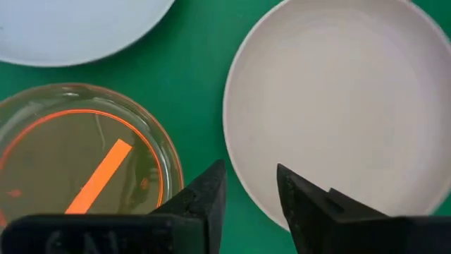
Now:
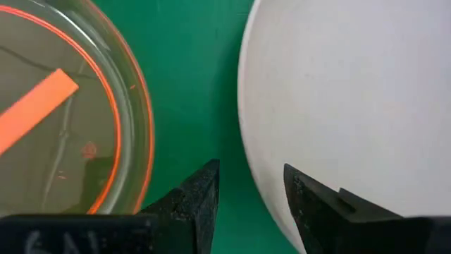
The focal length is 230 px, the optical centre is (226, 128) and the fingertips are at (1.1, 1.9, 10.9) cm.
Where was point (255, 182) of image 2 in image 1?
[245, 189]
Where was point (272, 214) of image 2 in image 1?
[267, 214]
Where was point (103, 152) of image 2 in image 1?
[153, 182]
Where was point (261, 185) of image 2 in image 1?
[250, 192]
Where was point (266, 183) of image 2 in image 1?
[253, 190]
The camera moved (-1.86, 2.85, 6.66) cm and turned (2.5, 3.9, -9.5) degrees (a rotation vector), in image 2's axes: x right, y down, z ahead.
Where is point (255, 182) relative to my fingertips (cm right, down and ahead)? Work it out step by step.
In image 1: (245, 189)
Lens distortion: small
Corrected for the turn = (245, 189) rotated by (-2.5, -3.9, 9.5) degrees = (218, 201)
Parallax in x = 218 - 255 = -37 px
Pixels from centre = 218 - 226 = -8 px
Depth = (focal length · move right - pixels from centre · move ahead) / parallax = (230 · (-1.86) - (-8) · 6.66) / (-37) = (-427.8 - (-53.28)) / (-37) = -374.52 / (-37) = 10.1 cm
Right of the camera = (x - centre x) · depth / focal length = (255 - 226) · 10.1 / 230 = 1.3 cm
Down from the camera = (y - centre y) · depth / focal length = (182 - 128) · 10.1 / 230 = 2.4 cm
Offset = (right, down, depth) - fingertips = (1.3, 2.4, 10.1) - (1.1, 1.9, 10.9) = (0.2, 0.5, -0.8) cm
Between the fingers? yes
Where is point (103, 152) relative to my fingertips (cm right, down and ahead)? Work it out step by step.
In image 1: (153, 182)
Lens distortion: small
Corrected for the turn = (153, 182) rotated by (-2.5, -3.9, 9.5) degrees = (125, 180)
Parallax in y = 180 - 152 = 28 px
Pixels from centre = 180 - 128 = 52 px
Depth = (focal length · move down - pixels from centre · move ahead) / parallax = (230 · 2.85 - 52 · 6.66) / 28 = (655.5 - 346.32) / 28 = 309.18 / 28 = 11.0 cm
Right of the camera = (x - centre x) · depth / focal length = (103 - 226) · 11.0 / 230 = -5.9 cm
Down from the camera = (y - centre y) · depth / focal length = (152 - 128) · 11.0 / 230 = 1.1 cm
Offset = (right, down, depth) - fingertips = (-5.9, 1.1, 11.0) - (1.1, 1.9, 10.9) = (-7.0, -0.8, 0.1) cm
Between the fingers? no
